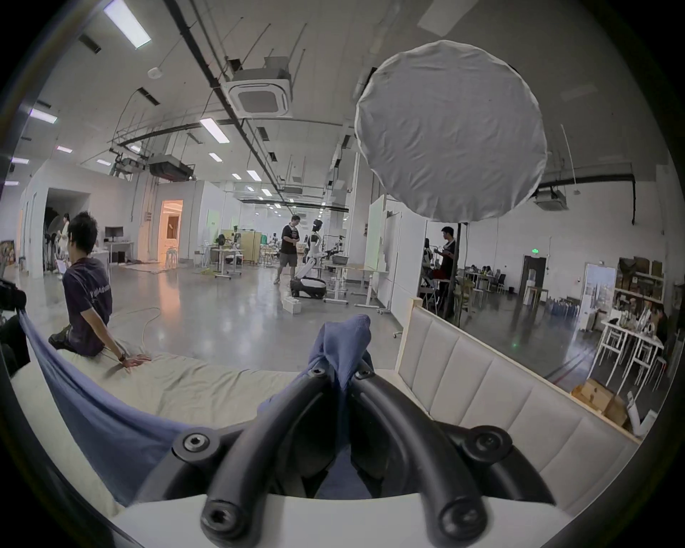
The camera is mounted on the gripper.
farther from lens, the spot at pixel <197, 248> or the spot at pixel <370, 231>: The spot at pixel <197, 248>
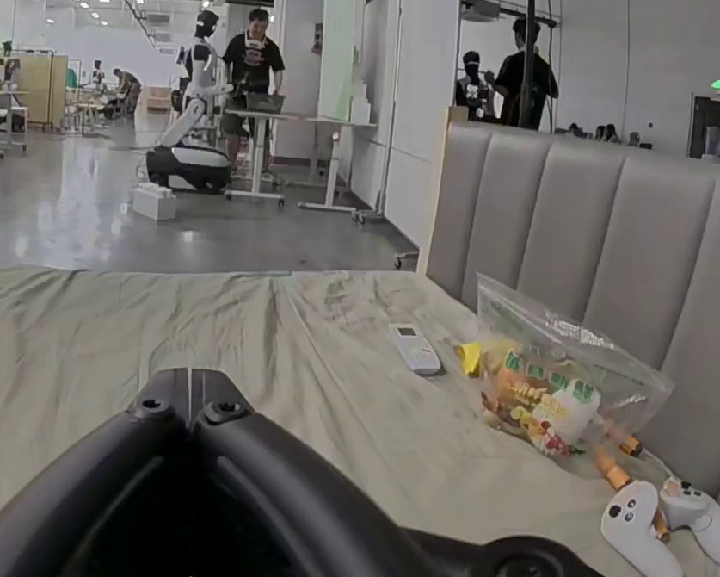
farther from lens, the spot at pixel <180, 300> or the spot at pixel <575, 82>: The spot at pixel <575, 82>
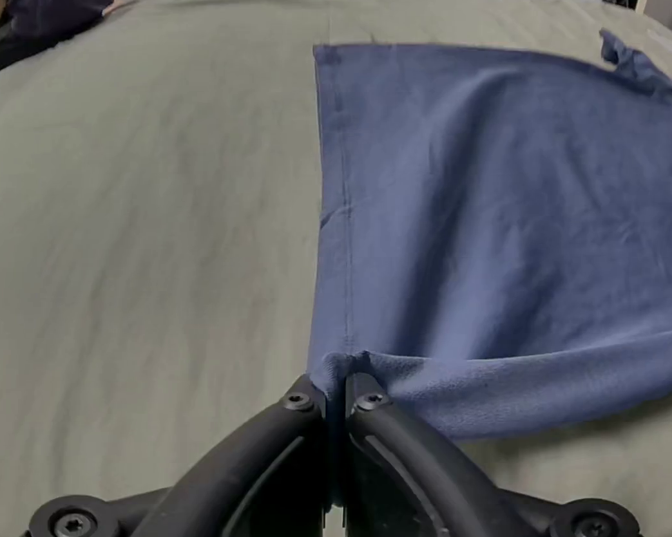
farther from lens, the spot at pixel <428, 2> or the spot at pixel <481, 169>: The spot at pixel <428, 2>
